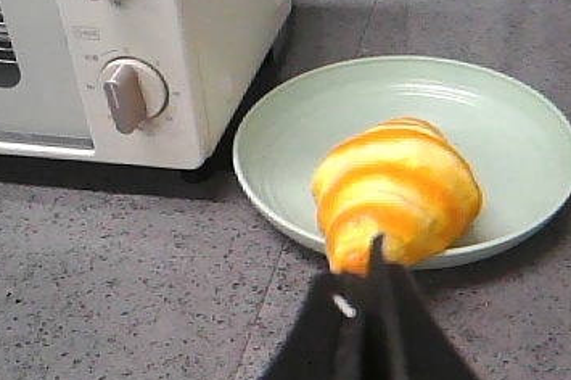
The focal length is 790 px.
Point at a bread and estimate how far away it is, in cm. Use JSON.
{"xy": [393, 181], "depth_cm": 35.9}
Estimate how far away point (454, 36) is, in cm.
62.1
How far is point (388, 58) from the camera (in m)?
0.532
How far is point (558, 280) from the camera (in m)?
0.394
